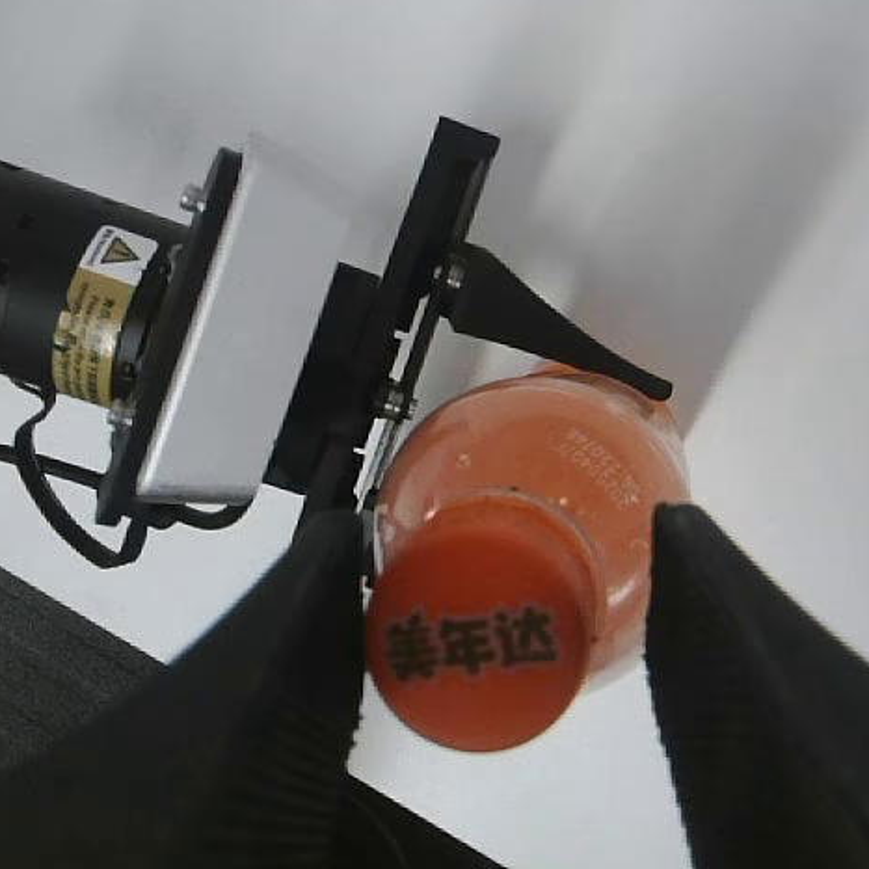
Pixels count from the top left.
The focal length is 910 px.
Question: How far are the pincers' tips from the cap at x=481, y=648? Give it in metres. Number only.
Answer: 0.011

